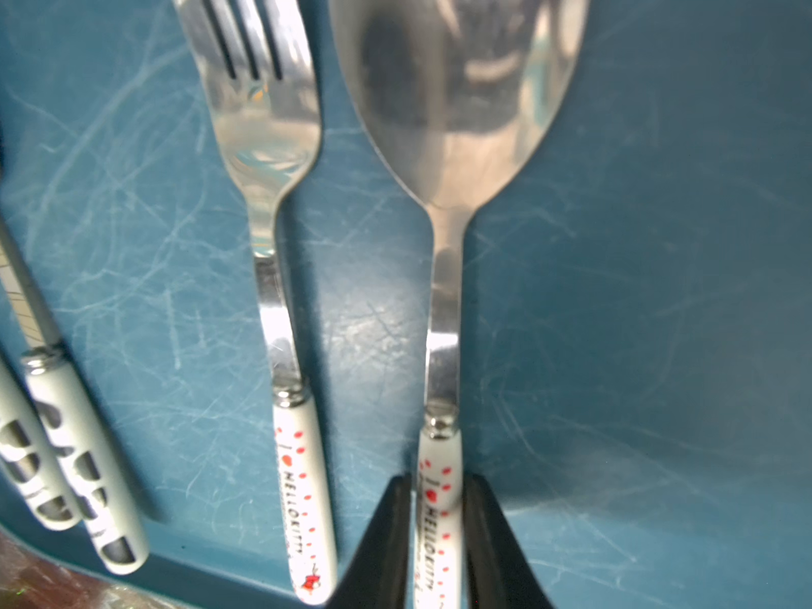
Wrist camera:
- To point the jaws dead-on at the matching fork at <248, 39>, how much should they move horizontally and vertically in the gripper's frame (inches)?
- Left 1.3 inches / up 3.9 inches.
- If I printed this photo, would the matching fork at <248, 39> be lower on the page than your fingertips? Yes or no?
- No.
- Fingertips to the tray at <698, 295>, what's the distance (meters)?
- Approximately 0.078 meters.
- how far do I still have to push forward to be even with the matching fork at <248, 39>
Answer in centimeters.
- Approximately 1.1 centimeters.
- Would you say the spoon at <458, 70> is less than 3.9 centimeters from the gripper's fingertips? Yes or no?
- No.
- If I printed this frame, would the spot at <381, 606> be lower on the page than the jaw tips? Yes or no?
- Yes.
